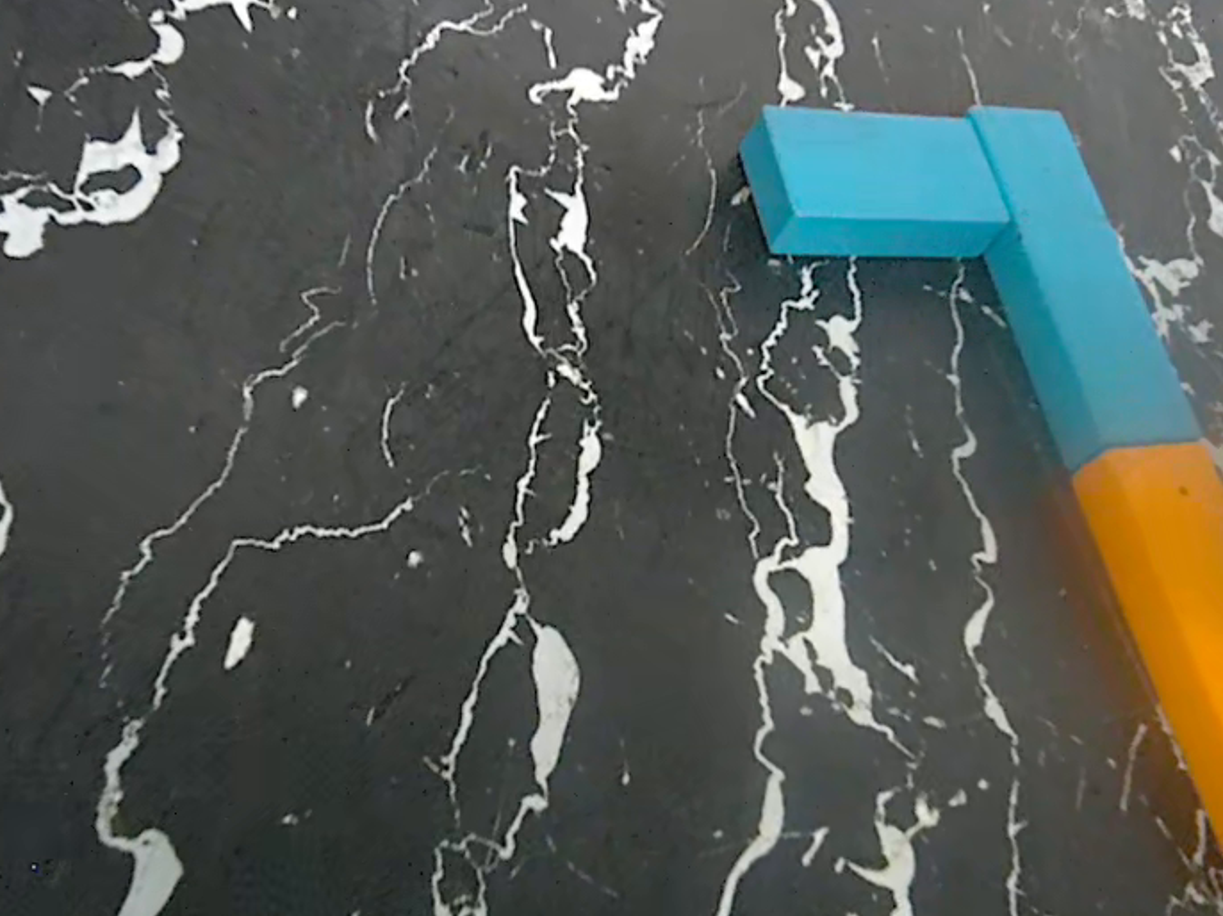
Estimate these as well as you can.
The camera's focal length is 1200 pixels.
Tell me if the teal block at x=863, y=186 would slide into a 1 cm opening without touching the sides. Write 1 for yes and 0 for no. 0
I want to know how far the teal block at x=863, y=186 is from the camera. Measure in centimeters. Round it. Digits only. 27
